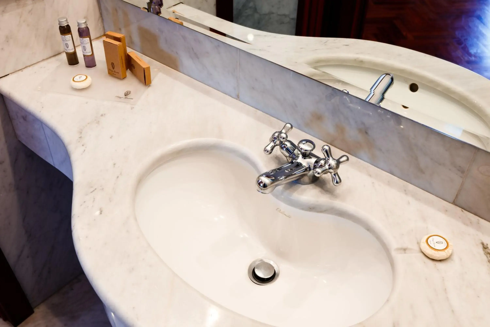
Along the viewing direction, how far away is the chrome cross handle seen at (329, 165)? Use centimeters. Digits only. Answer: 114.5
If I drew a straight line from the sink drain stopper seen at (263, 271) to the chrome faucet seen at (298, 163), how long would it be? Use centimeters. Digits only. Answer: 21.3
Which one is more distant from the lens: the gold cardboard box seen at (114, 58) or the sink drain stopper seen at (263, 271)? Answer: gold cardboard box
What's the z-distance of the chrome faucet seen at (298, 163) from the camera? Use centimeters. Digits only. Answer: 117.4
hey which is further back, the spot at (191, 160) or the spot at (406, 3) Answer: spot at (191, 160)
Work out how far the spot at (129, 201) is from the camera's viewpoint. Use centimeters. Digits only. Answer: 112.9
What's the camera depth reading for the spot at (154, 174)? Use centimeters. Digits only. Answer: 124.5
